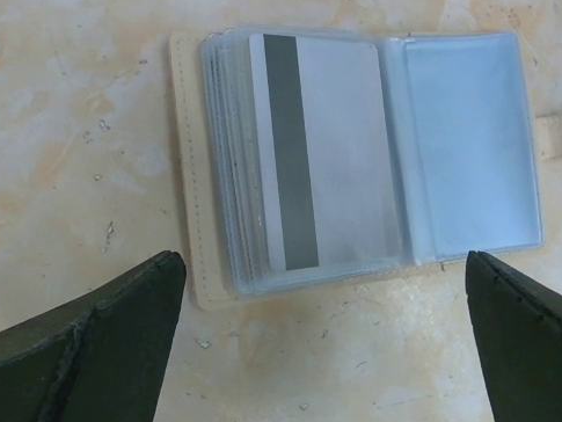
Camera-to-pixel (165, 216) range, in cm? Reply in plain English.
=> The z-distance from the camera to pixel (165, 216) is 19.0 cm.
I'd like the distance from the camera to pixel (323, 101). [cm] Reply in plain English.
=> The estimated depth of pixel (323, 101) from the camera is 18.8 cm.
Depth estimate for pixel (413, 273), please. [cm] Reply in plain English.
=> Pixel (413, 273) has a depth from the camera of 20.7 cm.
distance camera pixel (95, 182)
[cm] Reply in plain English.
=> Pixel (95, 182) has a depth from the camera of 18.6 cm.
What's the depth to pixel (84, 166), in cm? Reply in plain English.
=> Seen from the camera, pixel (84, 166) lies at a depth of 18.5 cm.
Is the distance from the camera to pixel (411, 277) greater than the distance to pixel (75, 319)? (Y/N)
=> Y
